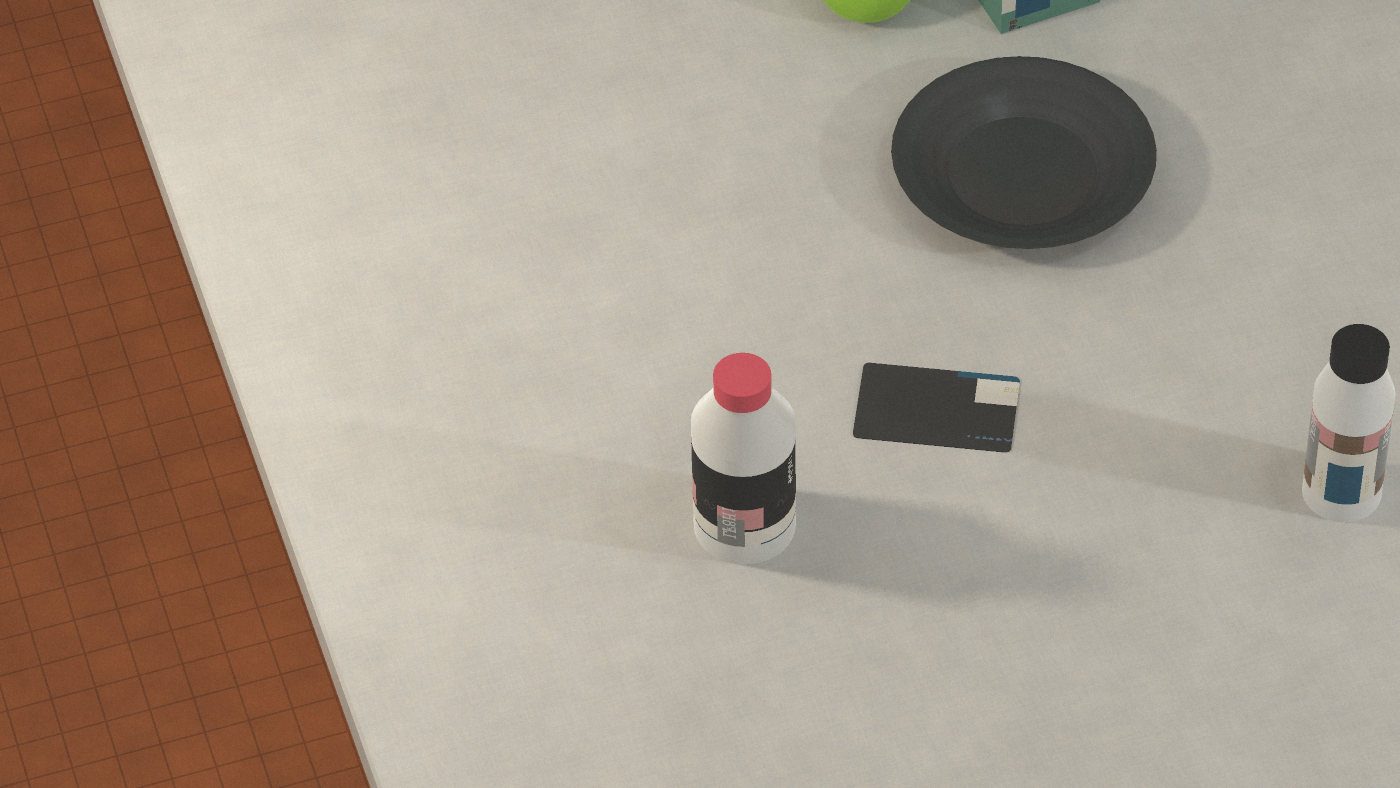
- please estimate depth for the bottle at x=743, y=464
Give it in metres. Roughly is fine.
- 2.5 meters
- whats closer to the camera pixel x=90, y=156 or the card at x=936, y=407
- the card at x=936, y=407
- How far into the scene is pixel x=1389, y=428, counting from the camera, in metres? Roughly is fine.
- 2.6 meters
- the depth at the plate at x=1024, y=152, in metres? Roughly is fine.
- 2.8 meters
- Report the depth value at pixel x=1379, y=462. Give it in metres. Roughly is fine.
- 2.6 meters
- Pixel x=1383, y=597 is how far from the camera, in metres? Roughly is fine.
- 2.6 meters
